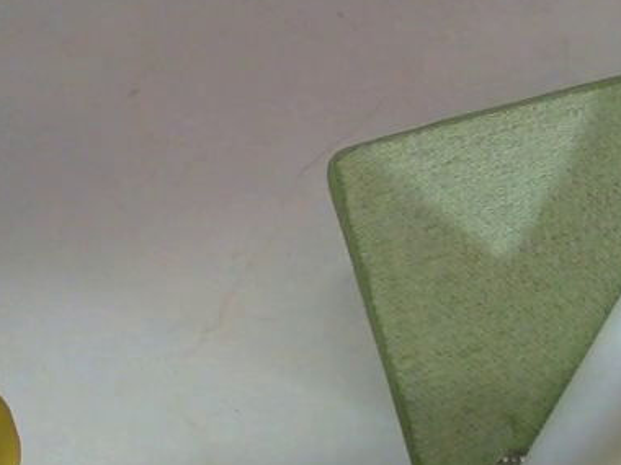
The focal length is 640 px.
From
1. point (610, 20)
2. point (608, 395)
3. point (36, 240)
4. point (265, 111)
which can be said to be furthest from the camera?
point (36, 240)

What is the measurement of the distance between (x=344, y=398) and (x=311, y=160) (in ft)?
0.175

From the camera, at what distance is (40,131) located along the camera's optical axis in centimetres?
15.9

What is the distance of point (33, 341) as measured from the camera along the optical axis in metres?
0.168

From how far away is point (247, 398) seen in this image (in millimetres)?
152

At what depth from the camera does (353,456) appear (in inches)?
5.77

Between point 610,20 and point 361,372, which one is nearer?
point 610,20

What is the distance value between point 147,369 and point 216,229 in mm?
40

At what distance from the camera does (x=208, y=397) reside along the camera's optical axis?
0.155 meters

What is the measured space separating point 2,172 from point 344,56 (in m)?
0.093

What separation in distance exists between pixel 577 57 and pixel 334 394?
8.7 cm

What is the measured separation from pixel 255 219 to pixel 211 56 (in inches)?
1.50

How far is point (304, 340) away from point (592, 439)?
0.215ft

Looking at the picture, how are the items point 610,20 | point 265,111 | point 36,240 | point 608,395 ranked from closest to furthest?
point 608,395 < point 610,20 < point 265,111 < point 36,240

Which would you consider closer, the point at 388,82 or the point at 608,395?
the point at 608,395

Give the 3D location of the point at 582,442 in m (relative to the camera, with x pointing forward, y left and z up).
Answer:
(0.099, -0.041, -0.032)

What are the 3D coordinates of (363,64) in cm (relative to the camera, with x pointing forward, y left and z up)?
(13.4, -1.1, 3.6)

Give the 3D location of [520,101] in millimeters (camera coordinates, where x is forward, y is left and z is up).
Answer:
(122, -41, 25)

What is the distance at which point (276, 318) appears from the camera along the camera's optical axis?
0.148m

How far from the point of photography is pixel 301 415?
14.9 centimetres

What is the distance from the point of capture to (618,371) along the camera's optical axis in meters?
0.098

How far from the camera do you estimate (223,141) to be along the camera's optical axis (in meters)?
0.145
